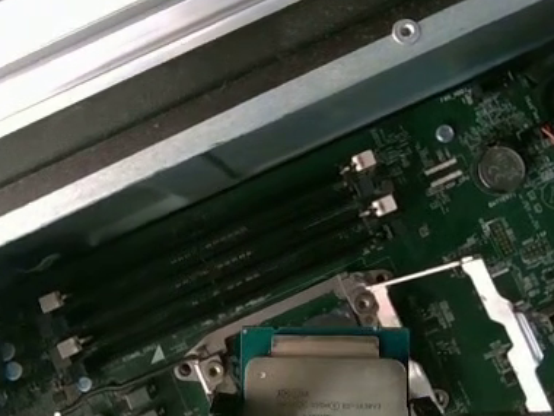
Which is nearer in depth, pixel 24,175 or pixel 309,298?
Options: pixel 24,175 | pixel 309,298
pixel 24,175
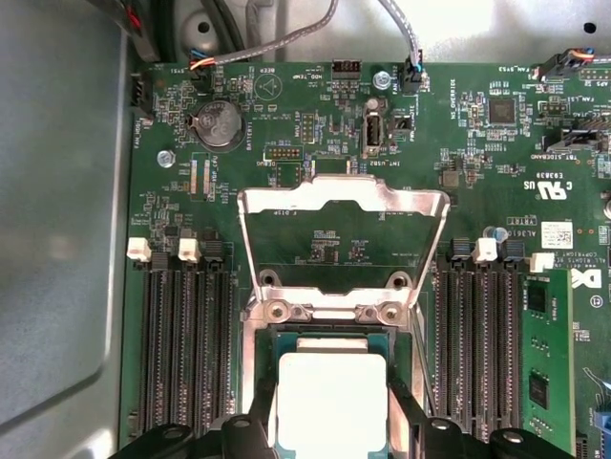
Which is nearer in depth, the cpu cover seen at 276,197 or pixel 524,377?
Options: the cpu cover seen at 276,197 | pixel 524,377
the cpu cover seen at 276,197
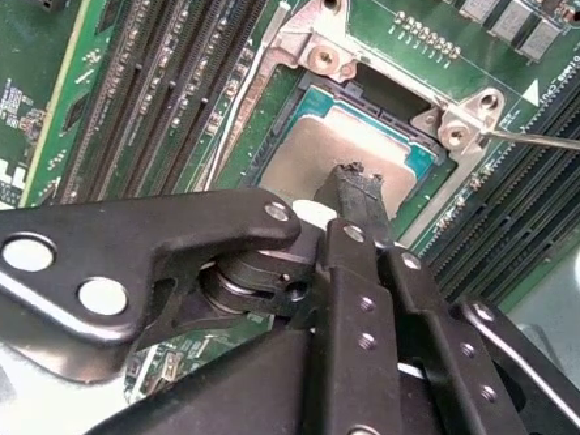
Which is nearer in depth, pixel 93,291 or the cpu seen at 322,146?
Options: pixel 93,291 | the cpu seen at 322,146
pixel 93,291
